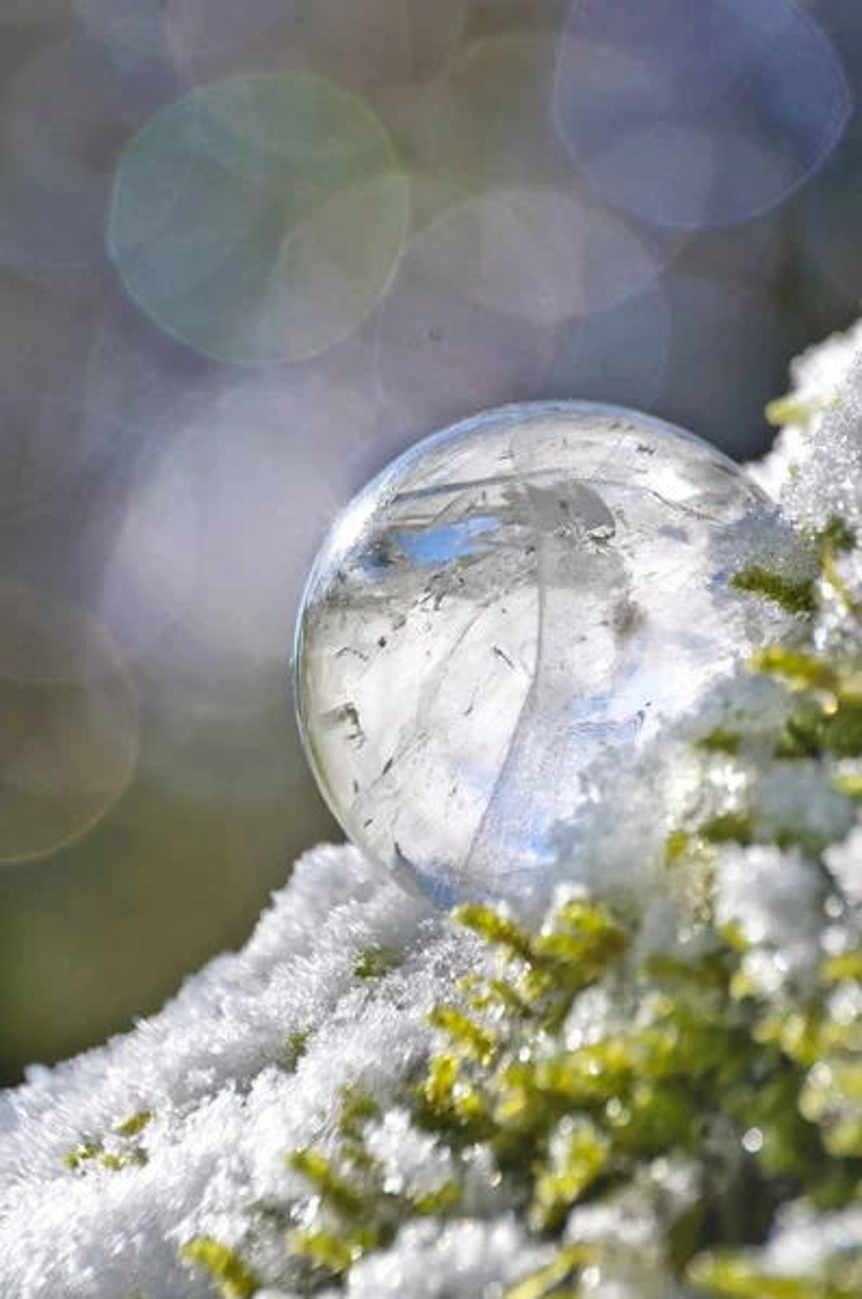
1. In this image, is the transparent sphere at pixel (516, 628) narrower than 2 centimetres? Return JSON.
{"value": false}
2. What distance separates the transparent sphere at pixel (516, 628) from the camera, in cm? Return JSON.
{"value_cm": 13.5}
